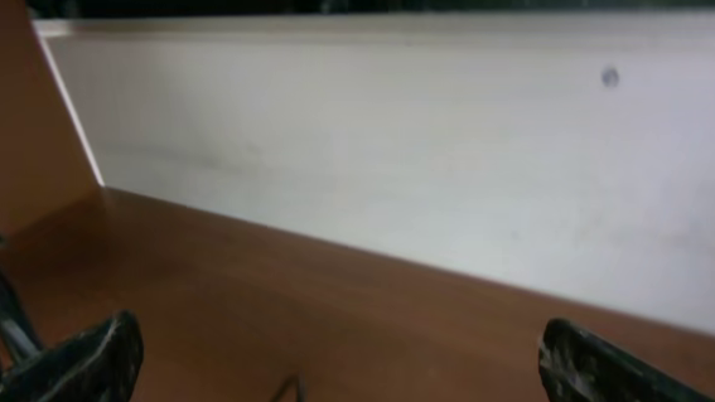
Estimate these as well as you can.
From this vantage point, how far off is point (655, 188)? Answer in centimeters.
approximately 50.0 cm

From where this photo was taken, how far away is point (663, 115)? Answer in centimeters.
approximately 45.8 cm

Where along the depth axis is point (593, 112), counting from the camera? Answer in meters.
approximately 0.486 m

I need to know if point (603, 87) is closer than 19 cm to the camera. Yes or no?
no

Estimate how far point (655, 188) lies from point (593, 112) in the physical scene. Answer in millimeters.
approximately 120 mm

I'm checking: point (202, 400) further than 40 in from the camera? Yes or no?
no

